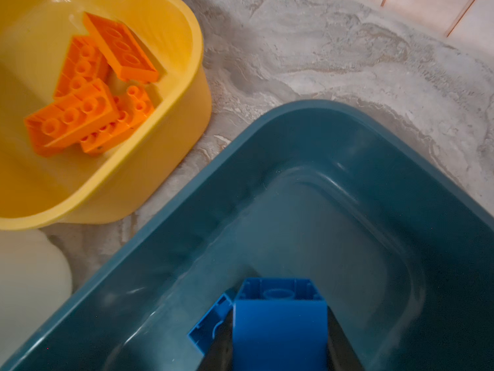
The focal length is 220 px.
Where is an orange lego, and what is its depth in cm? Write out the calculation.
Location: (79, 113)
Edges: (31, 141), (111, 95)
Apparent span = sqrt((111 - 31)^2 + (141 - 95)^2) = 92 px
True span: about 6.8 cm
Depth = focal length * true span / apparent span = 220 * 6.8 / 92 = 16.3 cm
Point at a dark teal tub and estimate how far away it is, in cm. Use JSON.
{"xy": [319, 201], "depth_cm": 17.0}
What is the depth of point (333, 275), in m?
0.159
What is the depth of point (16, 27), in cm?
21.6
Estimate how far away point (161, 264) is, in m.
0.135
